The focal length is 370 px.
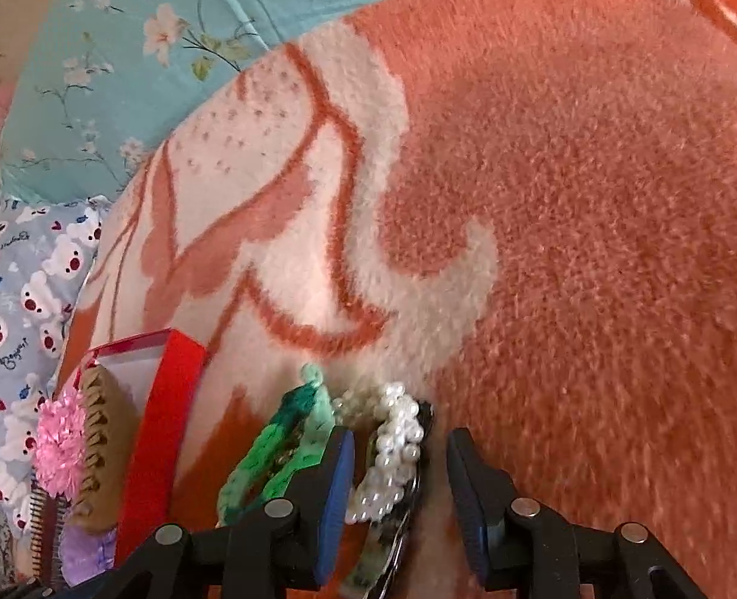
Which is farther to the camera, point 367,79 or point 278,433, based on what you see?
point 367,79

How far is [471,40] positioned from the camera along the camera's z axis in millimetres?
198

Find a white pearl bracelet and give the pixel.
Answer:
[395,453]

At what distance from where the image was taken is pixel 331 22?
0.23 metres

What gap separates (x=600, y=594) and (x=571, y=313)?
0.09m

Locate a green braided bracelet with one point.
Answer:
(271, 455)

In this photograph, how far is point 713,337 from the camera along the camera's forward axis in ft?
0.24

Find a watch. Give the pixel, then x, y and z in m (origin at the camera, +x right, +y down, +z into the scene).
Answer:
(387, 561), at (0.005, 0.091, 0.107)

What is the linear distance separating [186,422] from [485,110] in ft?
0.79

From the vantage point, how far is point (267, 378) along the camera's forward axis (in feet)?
0.61

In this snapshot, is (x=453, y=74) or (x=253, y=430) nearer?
(x=253, y=430)

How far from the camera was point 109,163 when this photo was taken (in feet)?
1.34

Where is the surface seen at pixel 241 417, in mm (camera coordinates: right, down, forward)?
(-67, 59, 179)

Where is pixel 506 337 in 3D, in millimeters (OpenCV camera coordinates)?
(48, 13, 124)

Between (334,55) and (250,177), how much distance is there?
0.374 feet

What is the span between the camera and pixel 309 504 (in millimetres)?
79

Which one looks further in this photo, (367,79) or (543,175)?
(367,79)

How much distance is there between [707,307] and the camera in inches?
3.05

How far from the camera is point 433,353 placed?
145mm

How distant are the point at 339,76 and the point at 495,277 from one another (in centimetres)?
19.9
